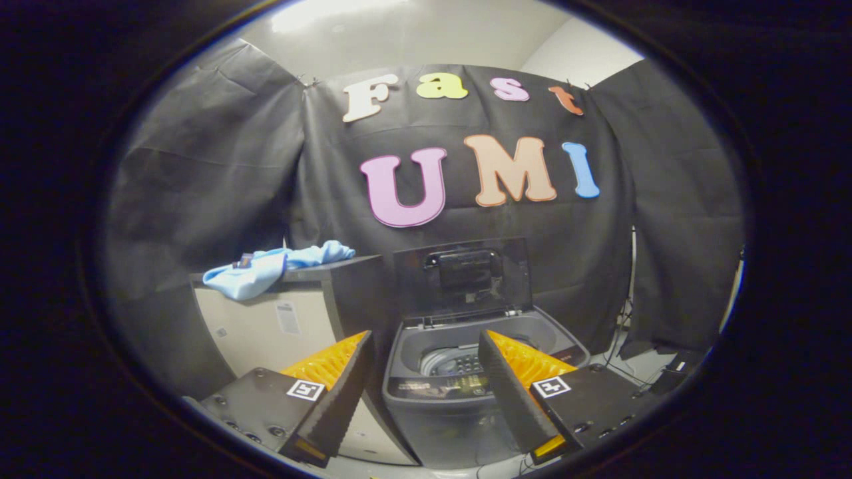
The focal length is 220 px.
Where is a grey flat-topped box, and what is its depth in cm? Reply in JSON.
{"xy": [329, 301], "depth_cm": 24.1}
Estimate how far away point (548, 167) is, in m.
0.702
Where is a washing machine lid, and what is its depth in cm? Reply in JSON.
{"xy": [462, 280], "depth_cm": 53.1}
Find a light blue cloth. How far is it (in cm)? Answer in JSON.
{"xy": [253, 277], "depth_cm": 21.3}
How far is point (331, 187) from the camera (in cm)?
72.1
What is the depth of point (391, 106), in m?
0.704
